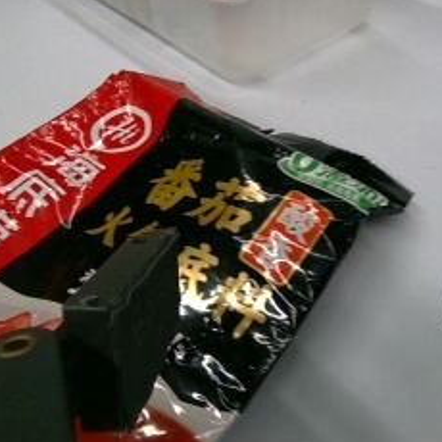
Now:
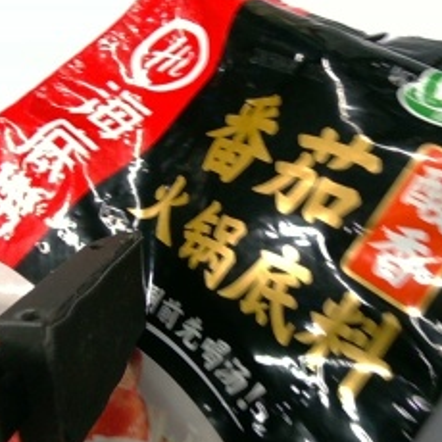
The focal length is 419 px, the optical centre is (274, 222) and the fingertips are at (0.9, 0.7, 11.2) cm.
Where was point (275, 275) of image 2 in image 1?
[193, 261]
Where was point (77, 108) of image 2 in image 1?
[48, 162]
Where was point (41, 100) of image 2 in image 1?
[17, 154]
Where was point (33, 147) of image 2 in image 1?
[12, 189]
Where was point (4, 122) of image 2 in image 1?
out of view
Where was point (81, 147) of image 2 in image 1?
[52, 191]
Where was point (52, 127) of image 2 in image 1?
[29, 176]
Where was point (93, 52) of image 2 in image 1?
[59, 123]
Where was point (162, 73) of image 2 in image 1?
[114, 141]
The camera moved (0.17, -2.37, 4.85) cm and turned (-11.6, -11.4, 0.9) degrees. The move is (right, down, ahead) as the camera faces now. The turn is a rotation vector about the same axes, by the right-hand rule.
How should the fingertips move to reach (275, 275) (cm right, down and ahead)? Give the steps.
In image 1: (193, 261)
Lens distortion: small
Without the rotation = (193, 261) rotated by (11.6, 11.4, -0.9) degrees = (278, 176)
Shift in y = 176 - 275 = -99 px
Pixels from centre = 176 - 222 = -46 px
Depth = (focal length * move down - pixels from centre * move ahead) / shift = (419 * (-2.37) - (-46) * 4.85) / (-99) = (-993.03 - (-223.1)) / (-99) = -769.93 / (-99) = 7.8 cm
Right of the camera = (x - centre x) * depth / focal length = (275 - 274) * 7.8 / 419 = 0.0 cm
Down from the camera = (y - centre y) * depth / focal length = (275 - 222) * 7.8 / 419 = 1.0 cm
Offset = (right, down, depth) - fingertips = (0.0, 1.0, 7.8) - (0.9, 0.7, 11.2) = (-0.9, 0.3, -3.4) cm
Between the fingers? maybe
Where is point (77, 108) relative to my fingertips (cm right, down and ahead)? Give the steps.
In image 1: (48, 162)
Lens distortion: small
Without the rotation = (48, 162) rotated by (11.6, 11.4, -0.9) degrees = (137, 83)
Shift in x = 137 - 77 = 60 px
Pixels from centre = 137 - 274 = -137 px
Depth = (focal length * move right - pixels from centre * move ahead) / shift = (419 * 0.17 - (-137) * 4.85) / 60 = (71.23 - (-664.45)) / 60 = 735.68 / 60 = 12.3 cm
Right of the camera = (x - centre x) * depth / focal length = (77 - 274) * 12.3 / 419 = -5.8 cm
Down from the camera = (y - centre y) * depth / focal length = (108 - 222) * 12.3 / 419 = -3.3 cm
Offset = (right, down, depth) - fingertips = (-5.8, -3.3, 12.3) - (0.9, 0.7, 11.2) = (-6.7, -4.0, 1.1) cm
Between the fingers? no
